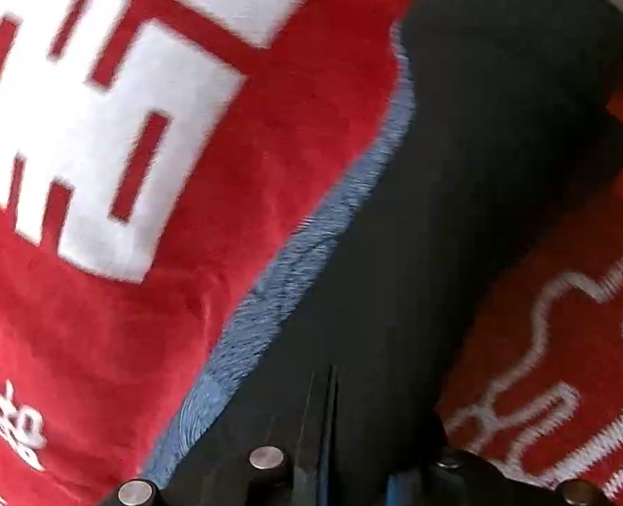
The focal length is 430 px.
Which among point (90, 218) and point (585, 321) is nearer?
point (585, 321)

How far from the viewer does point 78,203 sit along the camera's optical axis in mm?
272

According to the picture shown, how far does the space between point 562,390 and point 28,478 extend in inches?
26.46

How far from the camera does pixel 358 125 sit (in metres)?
0.251

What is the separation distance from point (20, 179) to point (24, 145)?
2.5 cm

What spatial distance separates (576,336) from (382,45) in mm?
210

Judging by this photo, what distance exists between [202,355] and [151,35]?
0.782 feet

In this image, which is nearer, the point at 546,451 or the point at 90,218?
the point at 546,451

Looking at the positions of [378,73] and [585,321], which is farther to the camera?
[378,73]

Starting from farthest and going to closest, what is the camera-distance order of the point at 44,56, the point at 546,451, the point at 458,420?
the point at 44,56
the point at 458,420
the point at 546,451

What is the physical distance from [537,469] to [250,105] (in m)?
0.253

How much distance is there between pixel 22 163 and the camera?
247 mm

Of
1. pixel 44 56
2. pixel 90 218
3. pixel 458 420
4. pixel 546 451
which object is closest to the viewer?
pixel 546 451

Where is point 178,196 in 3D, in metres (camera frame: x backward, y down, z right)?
(-0.290, -0.040, -0.094)

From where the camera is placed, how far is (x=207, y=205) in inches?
11.82

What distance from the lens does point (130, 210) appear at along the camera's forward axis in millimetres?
286

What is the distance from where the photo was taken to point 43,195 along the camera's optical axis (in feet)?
0.859

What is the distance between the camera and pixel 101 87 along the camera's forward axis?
9.27 inches

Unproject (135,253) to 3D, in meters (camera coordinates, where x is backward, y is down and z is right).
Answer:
(-0.306, -0.001, -0.134)

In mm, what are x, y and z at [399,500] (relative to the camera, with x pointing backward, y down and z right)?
(-73, 49, 16)

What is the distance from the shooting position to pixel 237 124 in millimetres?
272

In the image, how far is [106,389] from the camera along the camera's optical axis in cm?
38.2

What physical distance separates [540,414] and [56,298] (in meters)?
0.342
